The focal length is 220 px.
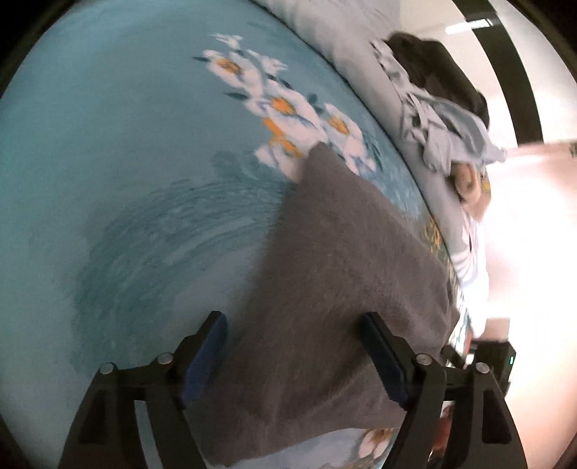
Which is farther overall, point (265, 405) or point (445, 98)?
point (445, 98)

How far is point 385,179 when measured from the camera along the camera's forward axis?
266 millimetres

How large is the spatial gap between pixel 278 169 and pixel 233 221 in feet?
0.194

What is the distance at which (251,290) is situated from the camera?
0.141 m

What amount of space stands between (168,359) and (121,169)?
108 mm

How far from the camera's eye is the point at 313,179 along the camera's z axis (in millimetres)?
160

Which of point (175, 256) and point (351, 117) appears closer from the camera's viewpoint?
point (175, 256)

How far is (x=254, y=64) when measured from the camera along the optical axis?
16.1 centimetres

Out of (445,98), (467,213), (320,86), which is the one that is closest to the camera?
(320,86)

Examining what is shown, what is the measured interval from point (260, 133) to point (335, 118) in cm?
11.2

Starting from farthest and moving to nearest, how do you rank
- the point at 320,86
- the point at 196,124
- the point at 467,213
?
the point at 467,213
the point at 320,86
the point at 196,124

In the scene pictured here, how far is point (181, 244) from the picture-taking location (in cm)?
11.7

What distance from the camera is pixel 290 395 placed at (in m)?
0.116

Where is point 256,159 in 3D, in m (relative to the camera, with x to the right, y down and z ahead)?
(-0.026, -0.067, 0.155)

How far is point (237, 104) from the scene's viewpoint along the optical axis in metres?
0.148

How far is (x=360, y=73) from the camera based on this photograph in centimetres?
22.4

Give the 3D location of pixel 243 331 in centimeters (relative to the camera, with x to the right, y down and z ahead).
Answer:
(-3.0, 5.2, 13.0)

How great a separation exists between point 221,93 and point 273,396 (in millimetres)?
222

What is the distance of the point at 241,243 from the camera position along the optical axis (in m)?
0.140

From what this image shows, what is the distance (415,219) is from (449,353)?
211mm

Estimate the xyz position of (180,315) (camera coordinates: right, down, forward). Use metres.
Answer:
(-0.063, 0.038, 0.111)

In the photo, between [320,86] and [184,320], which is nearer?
[184,320]

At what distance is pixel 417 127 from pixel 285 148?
9.36 inches
